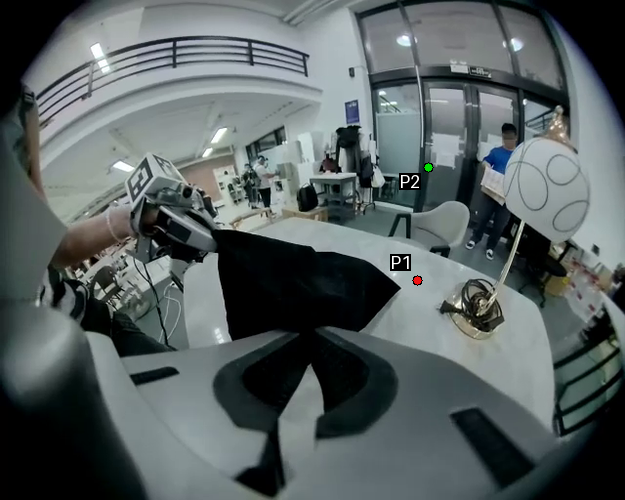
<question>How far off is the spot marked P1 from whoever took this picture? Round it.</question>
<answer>About 34 centimetres</answer>
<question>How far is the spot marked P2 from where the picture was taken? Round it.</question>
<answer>About 197 centimetres</answer>
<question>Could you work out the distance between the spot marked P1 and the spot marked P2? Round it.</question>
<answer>About 287 centimetres</answer>
